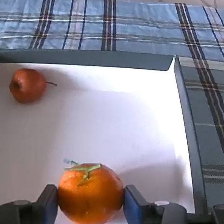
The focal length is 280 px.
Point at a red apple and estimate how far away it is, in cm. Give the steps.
Position in the image: (27, 85)
Edges: (14, 71), (41, 98)
Apparent span = sqrt((41 - 14)**2 + (98 - 71)**2) = 38 px
Real span ~ 3.3 cm
Depth = focal length * real span / apparent span = 280 * 3.3 / 38 = 24.3 cm
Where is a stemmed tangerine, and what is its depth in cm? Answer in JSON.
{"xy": [90, 195], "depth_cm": 13.2}
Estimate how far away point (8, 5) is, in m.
0.365
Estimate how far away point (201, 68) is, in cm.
28.3
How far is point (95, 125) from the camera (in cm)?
22.7
